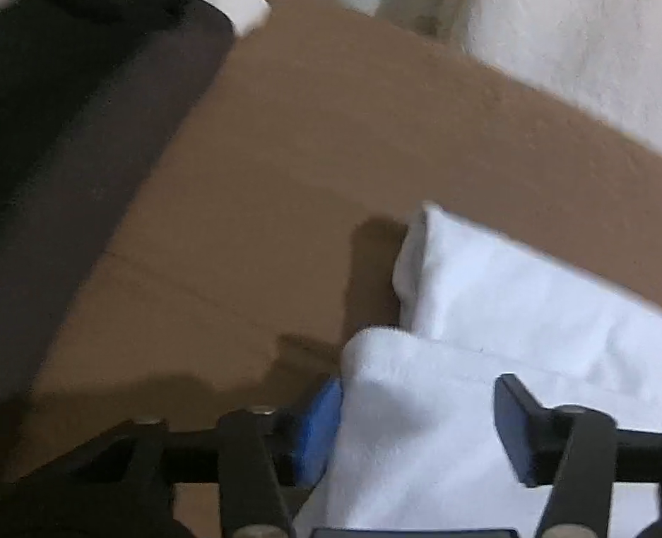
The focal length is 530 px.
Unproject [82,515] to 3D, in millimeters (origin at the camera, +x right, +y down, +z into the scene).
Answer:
(-37, 35, 64)

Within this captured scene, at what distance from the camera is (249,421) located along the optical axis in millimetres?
104

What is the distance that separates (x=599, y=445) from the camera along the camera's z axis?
3.24 inches

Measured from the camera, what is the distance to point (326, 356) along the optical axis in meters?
0.25

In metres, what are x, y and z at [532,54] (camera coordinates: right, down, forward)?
(0.263, -0.296, 0.634)

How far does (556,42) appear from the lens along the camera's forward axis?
2.057ft

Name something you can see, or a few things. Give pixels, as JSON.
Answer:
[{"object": "brown table", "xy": [405, 124]}, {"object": "white garment", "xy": [547, 364]}]

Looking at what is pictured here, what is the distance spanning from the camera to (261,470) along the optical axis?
83 mm

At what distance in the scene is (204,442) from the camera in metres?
0.10

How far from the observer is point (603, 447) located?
0.268ft

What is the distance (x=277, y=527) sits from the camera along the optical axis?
6.6 cm
